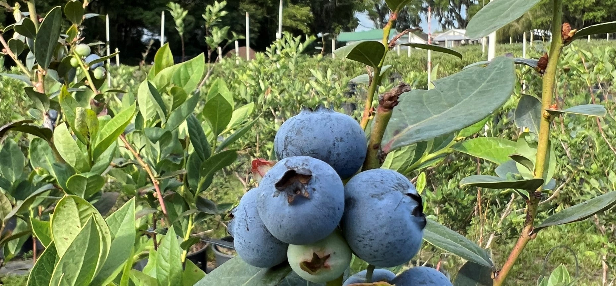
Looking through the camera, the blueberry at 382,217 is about 12 centimetres away.
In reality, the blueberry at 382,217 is 2 centimetres wide.
